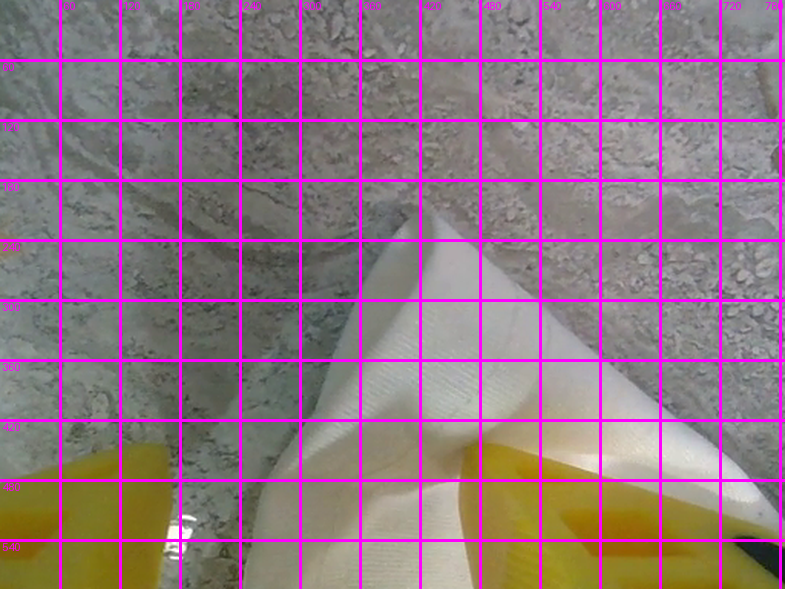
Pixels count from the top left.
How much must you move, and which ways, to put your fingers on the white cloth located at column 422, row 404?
16 mm right; 13 mm up; 1 mm forward.
